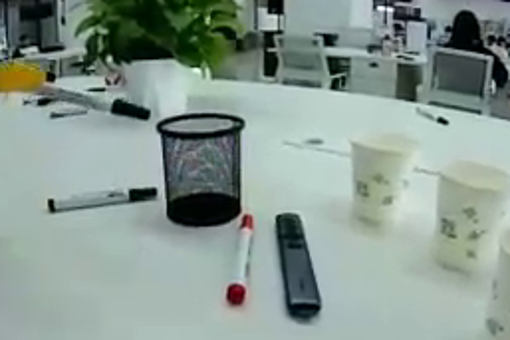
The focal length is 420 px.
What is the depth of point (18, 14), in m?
5.65
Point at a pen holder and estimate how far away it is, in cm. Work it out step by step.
Position in the image: (201, 140)
Edge pixels: (165, 170), (239, 170)
Span in the image = 239 - 165 = 74 px
Actual span ≈ 7.3 cm
Distance = focal length * actual span / span in the image = 420 * 7.3 / 74 = 41.4 cm
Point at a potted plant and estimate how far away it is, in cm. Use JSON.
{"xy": [155, 30], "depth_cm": 79.0}
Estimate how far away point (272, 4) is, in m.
5.54
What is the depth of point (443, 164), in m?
0.59
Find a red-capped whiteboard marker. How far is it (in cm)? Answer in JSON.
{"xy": [235, 293], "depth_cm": 30.2}
